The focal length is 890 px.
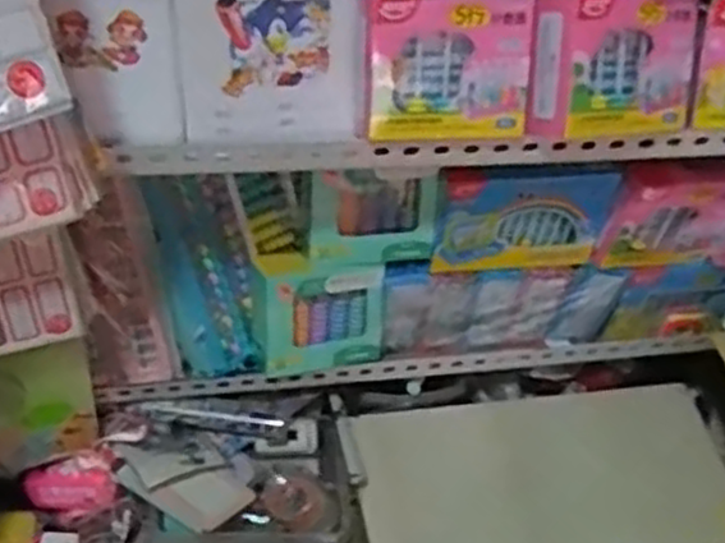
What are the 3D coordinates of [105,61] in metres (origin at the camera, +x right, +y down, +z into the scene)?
(-0.197, -0.160, 0.672)

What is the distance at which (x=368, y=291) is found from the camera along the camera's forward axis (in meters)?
0.90

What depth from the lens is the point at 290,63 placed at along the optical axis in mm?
713

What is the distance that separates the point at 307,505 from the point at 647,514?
398 mm

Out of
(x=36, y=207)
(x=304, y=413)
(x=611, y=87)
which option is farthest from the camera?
(x=304, y=413)

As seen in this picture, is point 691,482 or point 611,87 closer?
point 611,87

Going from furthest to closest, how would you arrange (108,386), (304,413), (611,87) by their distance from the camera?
(304,413) > (108,386) > (611,87)

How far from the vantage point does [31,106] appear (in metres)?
0.54

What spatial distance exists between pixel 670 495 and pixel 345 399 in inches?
14.49

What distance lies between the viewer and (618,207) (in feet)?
2.95

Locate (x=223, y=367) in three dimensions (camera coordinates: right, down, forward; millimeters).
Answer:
(-149, 102, 924)

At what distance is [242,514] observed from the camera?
0.86 meters

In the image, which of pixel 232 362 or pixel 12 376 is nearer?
pixel 12 376

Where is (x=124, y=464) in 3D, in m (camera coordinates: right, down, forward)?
(-0.238, 0.193, 0.855)

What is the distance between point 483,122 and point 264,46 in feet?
0.59

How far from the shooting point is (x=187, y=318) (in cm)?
87.3

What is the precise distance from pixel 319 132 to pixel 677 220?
1.324 ft

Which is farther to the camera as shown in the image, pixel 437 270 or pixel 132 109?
pixel 437 270

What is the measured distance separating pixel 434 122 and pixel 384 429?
37.5 centimetres

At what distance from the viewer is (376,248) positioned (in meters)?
0.87

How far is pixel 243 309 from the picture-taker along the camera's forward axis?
919 mm

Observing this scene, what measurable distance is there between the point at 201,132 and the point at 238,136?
31 millimetres

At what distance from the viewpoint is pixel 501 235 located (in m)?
0.90
